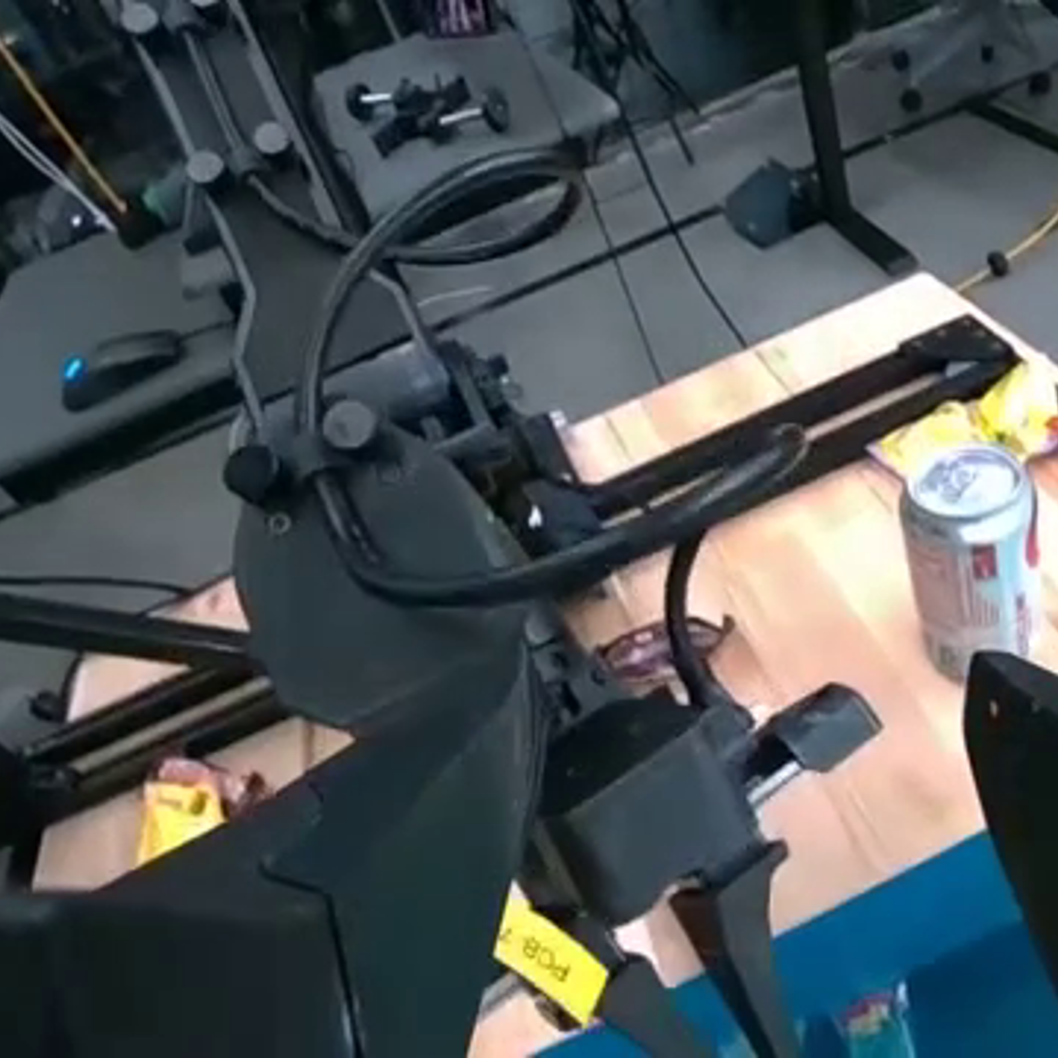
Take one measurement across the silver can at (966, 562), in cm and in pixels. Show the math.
Physical span ≈ 6.1 cm
Endpoints: (909, 572), (1037, 550)
Span in pixels = sqrt((1037 - 909)^2 + (572 - 550)^2) = 130 px
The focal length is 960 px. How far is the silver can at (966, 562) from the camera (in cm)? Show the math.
Depth = focal length * physical span / span in pixels = 960 * 6.1 / 130 = 45.0 cm
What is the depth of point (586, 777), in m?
0.240
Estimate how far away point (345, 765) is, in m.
0.077
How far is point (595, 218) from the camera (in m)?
3.153
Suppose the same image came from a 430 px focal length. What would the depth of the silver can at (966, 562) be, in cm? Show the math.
Depth = focal length * physical span / span in pixels = 430 * 6.1 / 130 = 20.2 cm
